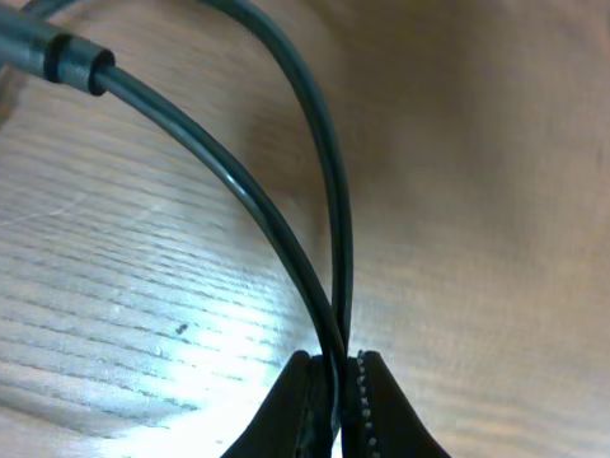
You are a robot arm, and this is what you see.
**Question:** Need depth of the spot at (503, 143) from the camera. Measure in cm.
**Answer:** 14.2

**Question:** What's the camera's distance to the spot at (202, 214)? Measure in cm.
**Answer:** 13.9

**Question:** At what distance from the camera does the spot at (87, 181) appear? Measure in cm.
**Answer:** 13.5

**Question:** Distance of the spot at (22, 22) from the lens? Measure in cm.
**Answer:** 7.6

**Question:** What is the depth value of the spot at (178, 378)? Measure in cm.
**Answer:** 14.8

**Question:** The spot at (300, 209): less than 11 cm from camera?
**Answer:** nope

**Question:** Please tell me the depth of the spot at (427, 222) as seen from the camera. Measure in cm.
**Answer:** 14.5

